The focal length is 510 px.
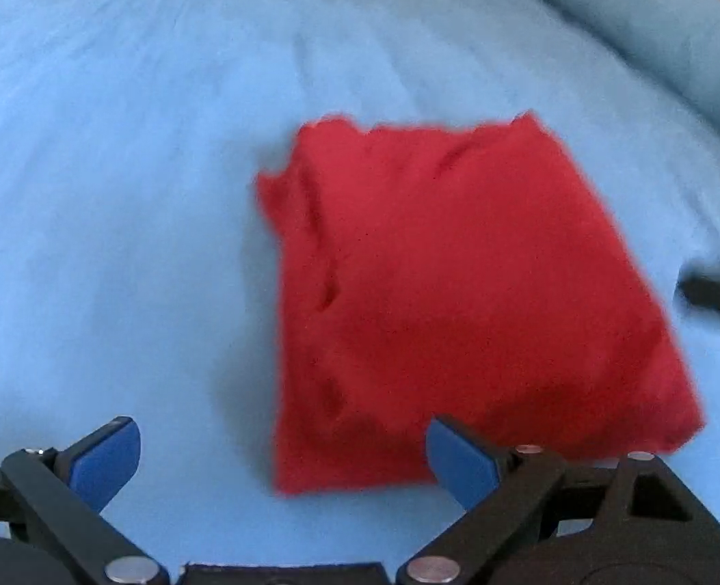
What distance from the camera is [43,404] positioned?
0.179 metres

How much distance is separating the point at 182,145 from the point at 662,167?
45.8 centimetres

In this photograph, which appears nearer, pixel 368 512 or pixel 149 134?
pixel 368 512

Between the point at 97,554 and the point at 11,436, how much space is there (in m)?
0.151

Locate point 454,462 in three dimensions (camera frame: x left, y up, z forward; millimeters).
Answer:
(-25, -43, 123)

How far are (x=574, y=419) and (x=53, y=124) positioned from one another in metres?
0.397

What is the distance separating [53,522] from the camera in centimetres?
6.3

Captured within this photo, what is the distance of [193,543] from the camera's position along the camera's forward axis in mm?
157

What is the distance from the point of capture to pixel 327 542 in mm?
168

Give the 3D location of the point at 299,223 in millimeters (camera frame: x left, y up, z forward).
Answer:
(32, 37, 269)

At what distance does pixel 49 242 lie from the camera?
0.243m

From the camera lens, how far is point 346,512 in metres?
0.177

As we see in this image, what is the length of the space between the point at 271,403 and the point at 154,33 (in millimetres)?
480

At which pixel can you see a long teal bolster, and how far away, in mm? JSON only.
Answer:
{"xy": [686, 39], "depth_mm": 598}

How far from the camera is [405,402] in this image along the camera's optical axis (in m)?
0.192

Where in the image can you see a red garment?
[467, 298]

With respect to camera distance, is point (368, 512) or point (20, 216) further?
point (20, 216)

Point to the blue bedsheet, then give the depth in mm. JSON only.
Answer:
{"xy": [50, 189], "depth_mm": 274}

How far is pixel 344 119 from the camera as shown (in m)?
0.353

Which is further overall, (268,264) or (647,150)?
(647,150)
